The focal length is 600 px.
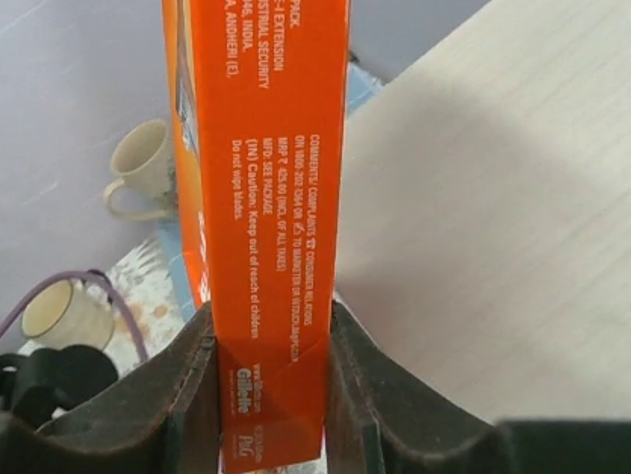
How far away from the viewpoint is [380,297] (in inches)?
7.71

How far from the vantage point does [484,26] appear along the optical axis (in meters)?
0.25

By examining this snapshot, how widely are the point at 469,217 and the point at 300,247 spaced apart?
0.11 meters

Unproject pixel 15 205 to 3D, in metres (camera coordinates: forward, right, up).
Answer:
(0.797, -0.415, 0.044)

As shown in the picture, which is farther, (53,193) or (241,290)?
(53,193)

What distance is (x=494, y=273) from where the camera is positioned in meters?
0.18

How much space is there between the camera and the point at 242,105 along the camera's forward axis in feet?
0.30

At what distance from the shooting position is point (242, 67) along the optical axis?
8.8 cm

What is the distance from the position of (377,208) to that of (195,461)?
0.480 feet

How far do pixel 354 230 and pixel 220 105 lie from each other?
132 millimetres

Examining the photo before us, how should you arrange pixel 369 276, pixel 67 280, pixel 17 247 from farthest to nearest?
pixel 17 247
pixel 67 280
pixel 369 276

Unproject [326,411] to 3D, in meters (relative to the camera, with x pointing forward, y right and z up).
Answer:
(0.125, 0.002, -0.037)

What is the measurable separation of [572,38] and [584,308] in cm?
11.0

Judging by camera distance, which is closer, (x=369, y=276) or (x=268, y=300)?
(x=268, y=300)

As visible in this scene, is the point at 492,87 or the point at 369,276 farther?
the point at 492,87

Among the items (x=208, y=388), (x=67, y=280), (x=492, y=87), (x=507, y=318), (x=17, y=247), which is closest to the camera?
(x=208, y=388)

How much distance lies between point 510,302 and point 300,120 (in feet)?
0.35

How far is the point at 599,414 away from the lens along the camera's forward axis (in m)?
0.15

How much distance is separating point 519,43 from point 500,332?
0.12 m

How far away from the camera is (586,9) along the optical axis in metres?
0.23

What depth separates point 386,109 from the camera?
24.6 cm

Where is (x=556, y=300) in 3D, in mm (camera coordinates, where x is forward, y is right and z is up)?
(169, 67, -18)

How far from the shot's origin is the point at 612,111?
0.20 meters
